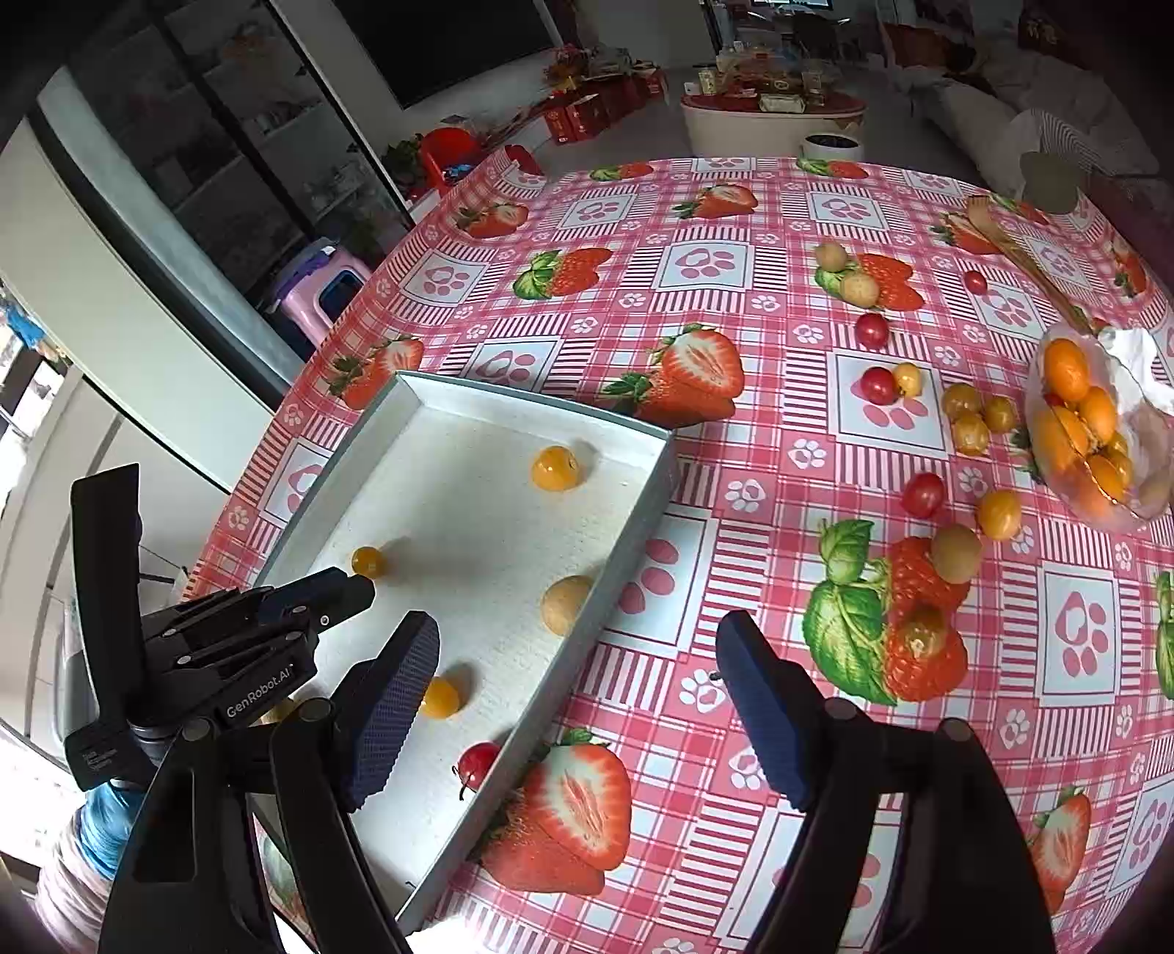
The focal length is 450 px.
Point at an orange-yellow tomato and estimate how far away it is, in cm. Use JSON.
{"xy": [556, 468], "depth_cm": 23.0}
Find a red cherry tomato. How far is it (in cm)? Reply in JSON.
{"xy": [923, 494], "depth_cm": 15.8}
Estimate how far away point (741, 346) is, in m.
0.254
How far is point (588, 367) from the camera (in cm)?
28.6
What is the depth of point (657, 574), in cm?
20.5
